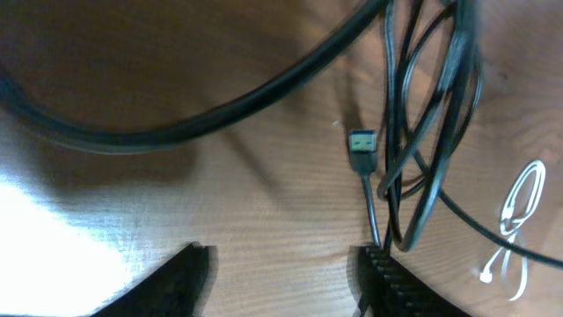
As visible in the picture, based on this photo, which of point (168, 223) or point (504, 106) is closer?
point (168, 223)

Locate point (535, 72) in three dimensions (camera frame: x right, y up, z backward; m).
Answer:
(0.261, 0.089, -0.293)

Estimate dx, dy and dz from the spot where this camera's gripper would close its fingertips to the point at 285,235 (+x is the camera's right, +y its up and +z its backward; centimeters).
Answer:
(0.2, -0.9, -6.4)

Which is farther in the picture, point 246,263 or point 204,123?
point 246,263

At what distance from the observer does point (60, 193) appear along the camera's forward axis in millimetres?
94

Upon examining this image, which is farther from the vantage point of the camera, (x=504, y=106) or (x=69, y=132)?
(x=504, y=106)

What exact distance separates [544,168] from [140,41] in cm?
54.4

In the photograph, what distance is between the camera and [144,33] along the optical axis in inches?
3.71

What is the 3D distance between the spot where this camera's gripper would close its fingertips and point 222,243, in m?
0.051

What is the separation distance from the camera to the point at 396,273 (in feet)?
0.236

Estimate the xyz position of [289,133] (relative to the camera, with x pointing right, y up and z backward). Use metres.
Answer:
(0.003, 0.012, -0.140)

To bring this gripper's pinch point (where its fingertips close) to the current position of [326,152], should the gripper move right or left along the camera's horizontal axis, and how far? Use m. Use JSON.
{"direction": "right", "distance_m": 0.025}

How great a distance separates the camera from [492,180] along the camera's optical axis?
0.315 m

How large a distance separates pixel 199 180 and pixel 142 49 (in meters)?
0.053

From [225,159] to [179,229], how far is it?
3.6 centimetres

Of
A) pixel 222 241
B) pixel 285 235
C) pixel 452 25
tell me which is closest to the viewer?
pixel 222 241

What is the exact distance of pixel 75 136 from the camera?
0.301 feet

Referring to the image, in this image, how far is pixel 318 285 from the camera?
0.190 m

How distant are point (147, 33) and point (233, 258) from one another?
10.6 cm

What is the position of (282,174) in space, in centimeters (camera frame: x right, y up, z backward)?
(-0.1, -0.8, -14.6)

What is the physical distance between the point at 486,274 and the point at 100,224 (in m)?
0.501

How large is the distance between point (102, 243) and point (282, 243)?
88 millimetres

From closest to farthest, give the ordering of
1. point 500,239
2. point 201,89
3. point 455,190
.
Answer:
1. point 201,89
2. point 455,190
3. point 500,239

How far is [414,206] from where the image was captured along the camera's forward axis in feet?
0.763

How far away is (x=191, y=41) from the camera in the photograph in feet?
0.337

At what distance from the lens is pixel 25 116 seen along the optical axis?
0.084 m

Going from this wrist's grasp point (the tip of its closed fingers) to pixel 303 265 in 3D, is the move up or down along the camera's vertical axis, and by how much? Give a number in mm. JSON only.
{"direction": "down", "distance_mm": 32}
